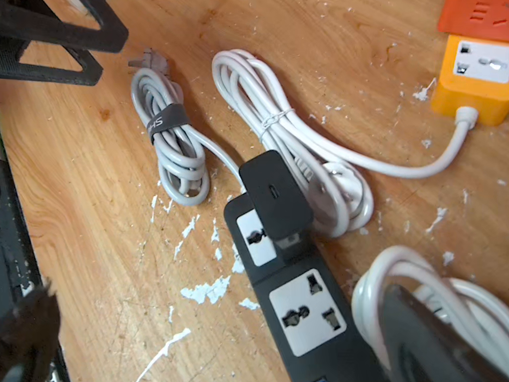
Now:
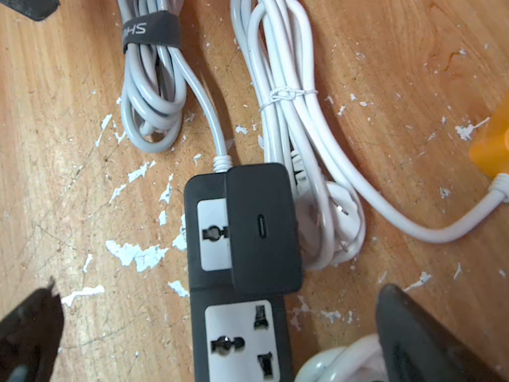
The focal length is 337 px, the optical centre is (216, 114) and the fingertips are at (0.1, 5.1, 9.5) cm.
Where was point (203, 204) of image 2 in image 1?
[240, 219]
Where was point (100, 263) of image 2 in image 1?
[181, 309]
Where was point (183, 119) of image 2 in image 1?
[210, 174]
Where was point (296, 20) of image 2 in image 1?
[261, 71]
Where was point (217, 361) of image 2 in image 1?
[292, 331]
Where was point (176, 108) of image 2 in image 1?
[200, 162]
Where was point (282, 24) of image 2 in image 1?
[252, 77]
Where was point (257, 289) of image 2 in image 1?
[284, 230]
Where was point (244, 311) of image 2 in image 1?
[299, 284]
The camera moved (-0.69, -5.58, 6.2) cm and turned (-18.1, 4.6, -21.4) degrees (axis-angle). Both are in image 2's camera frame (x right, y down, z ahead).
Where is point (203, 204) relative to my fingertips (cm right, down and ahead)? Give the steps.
Same point in image 1: (240, 219)
Lens distortion: small
Without the rotation = (240, 219) rotated by (18.1, -4.6, 21.4) degrees = (194, 108)
Disparity in y = 108 − 204 = -96 px
Pixels from centre = 108 − 114 = -6 px
Depth = (focal length × move down − pixels from centre × move ahead) ÷ disparity = (337 × (-5.58) − (-6) × 6.2) ÷ (-96) = (-1880.46 − (-37.2)) ÷ (-96) = -1843.26 ÷ (-96) = 19.2 cm
Right of the camera ≈ -0.7 cm
Down from the camera ≈ 4.8 cm
Offset = (right, down, depth) − fingertips = (-0.7, 4.8, 19.2) − (0.1, 5.1, 9.5) = (-0.8, -0.3, 9.7) cm
If I closed now, would that point be between the fingertips? no
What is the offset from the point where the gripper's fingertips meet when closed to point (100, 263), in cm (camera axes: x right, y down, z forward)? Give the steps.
Same point in image 1: (181, 309)
Lens distortion: small
Without the rotation = (181, 309) rotated by (18.1, -4.6, 21.4) degrees = (115, 162)
Disparity in y = 162 − 263 = -101 px
Pixels from centre = 162 − 114 = 48 px
Depth = (focal length × move down − pixels from centre × move ahead) ÷ disparity = (337 × (-5.58) − 48 × 6.2) ÷ (-101) = (-1880.46 − 297.6) ÷ (-101) = -2178.06 ÷ (-101) = 21.6 cm
Right of the camera ≈ -7.4 cm
Down from the camera ≈ 8.9 cm
Offset = (right, down, depth) − fingertips = (-7.4, 8.9, 21.6) − (0.1, 5.1, 9.5) = (-7.5, 3.8, 12.1) cm
If I closed now, would that point be between the fingertips? no
